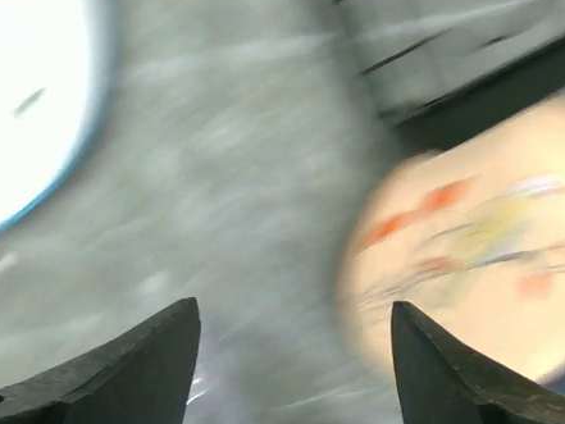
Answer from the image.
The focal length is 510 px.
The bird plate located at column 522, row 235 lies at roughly 32.4 centimetres from the camera.
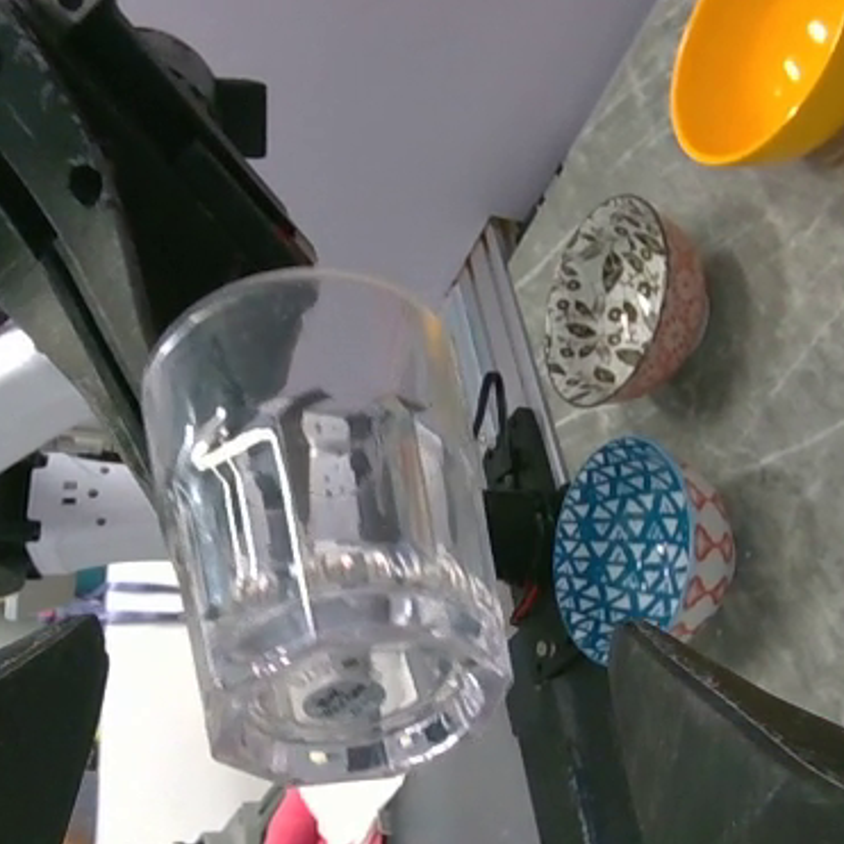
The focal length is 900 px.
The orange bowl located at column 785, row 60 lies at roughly 42.9 centimetres from the camera.
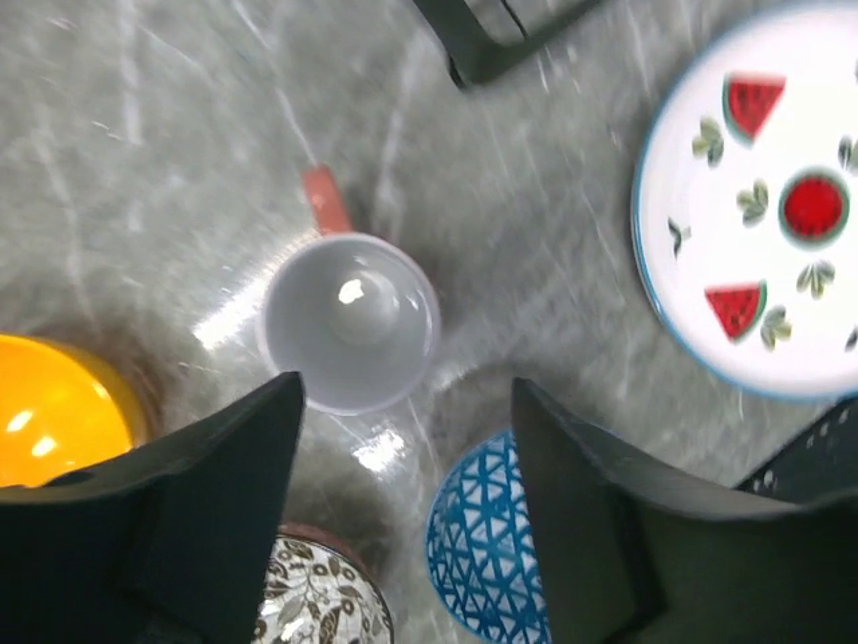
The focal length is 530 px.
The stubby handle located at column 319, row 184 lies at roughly 20.9 centimetres from the camera.
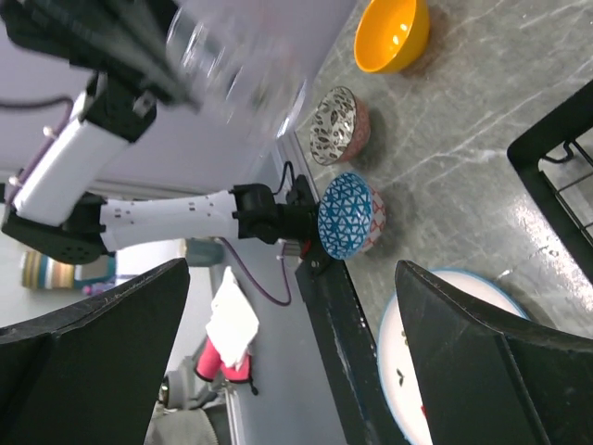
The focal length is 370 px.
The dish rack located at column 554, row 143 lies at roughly 29.3 centimetres from the camera.
